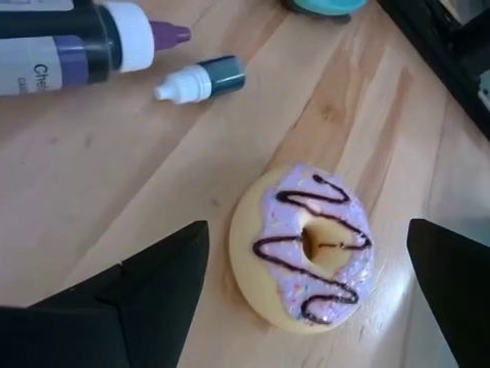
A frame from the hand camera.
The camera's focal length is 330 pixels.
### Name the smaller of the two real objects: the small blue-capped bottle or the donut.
the small blue-capped bottle

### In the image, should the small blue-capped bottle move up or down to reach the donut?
down

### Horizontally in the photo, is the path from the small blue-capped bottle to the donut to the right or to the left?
right

